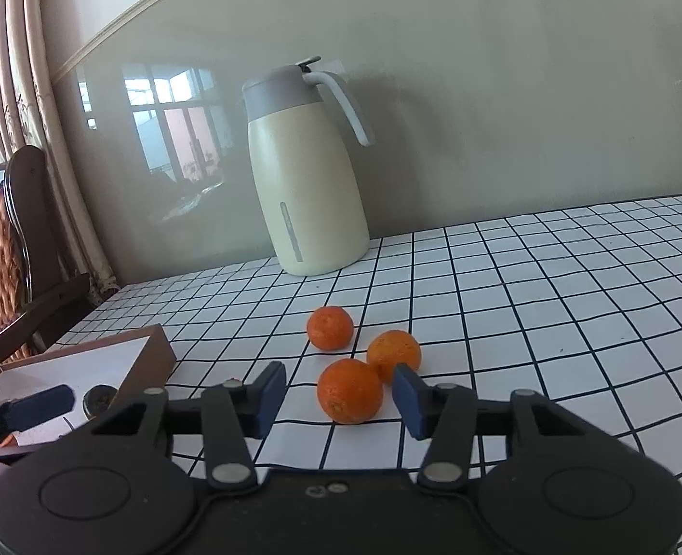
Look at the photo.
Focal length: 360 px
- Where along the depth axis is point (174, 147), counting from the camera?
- The depth is 581 millimetres.
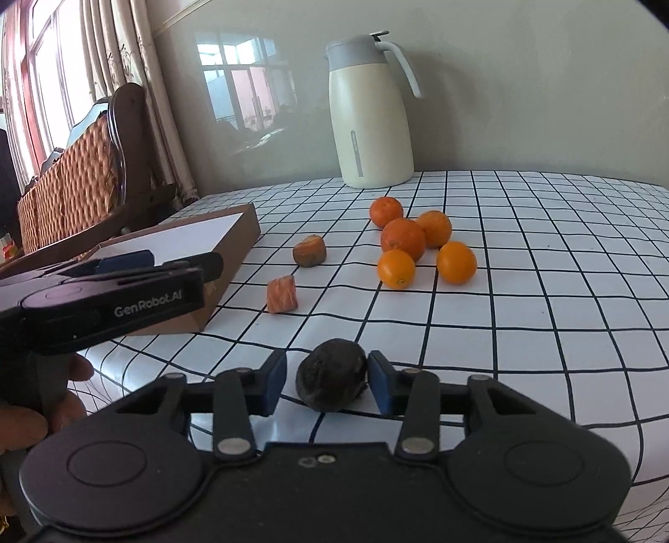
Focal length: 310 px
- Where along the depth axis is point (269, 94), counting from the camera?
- The depth is 606 millimetres.
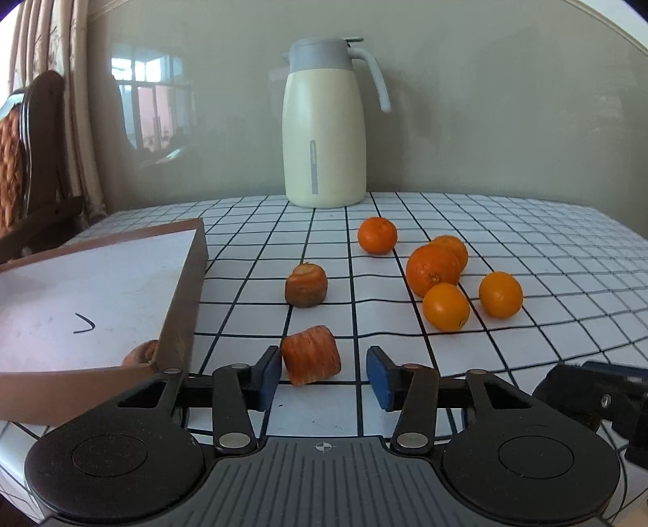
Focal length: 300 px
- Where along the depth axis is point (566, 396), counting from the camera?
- The depth is 85 millimetres.
